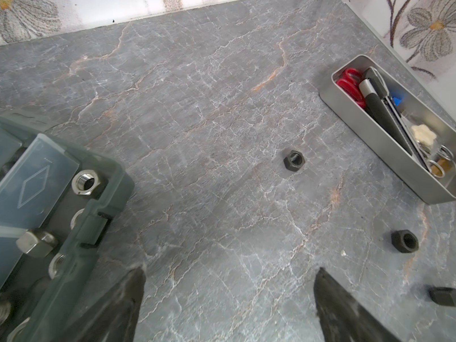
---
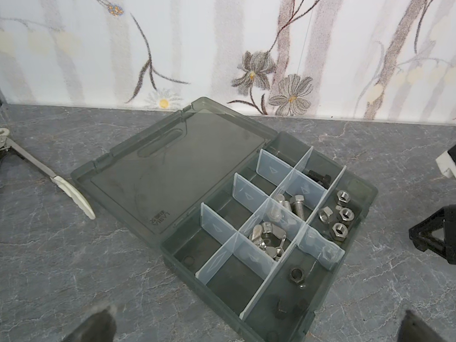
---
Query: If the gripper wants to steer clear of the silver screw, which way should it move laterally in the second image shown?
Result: left
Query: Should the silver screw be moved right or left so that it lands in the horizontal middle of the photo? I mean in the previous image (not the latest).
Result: right
